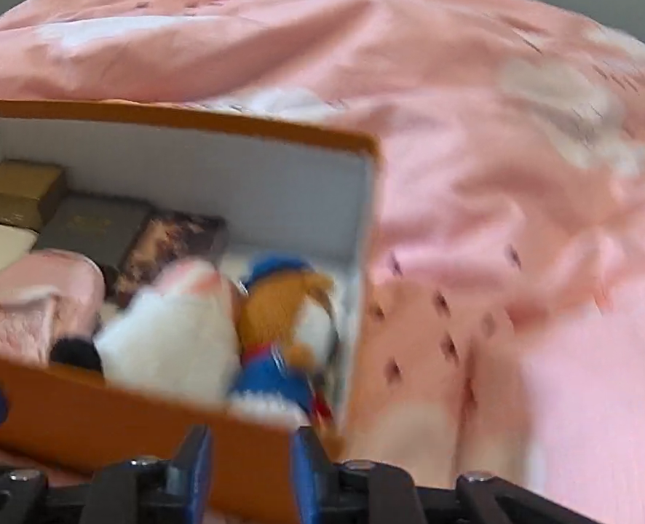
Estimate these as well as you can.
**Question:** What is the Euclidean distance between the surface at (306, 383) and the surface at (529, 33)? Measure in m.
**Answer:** approx 0.828 m

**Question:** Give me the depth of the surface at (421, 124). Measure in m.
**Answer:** About 0.462 m.

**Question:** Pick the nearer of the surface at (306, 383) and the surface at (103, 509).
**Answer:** The surface at (103, 509).

